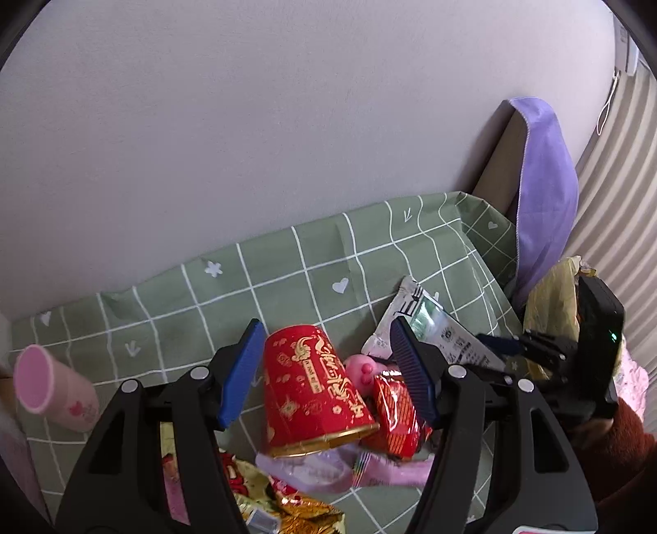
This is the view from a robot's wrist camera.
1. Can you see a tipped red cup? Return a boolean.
true
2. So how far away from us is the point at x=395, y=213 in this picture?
about 9.5 inches
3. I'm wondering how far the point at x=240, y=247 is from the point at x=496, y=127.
about 14.0 inches
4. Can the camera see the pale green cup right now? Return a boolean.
false
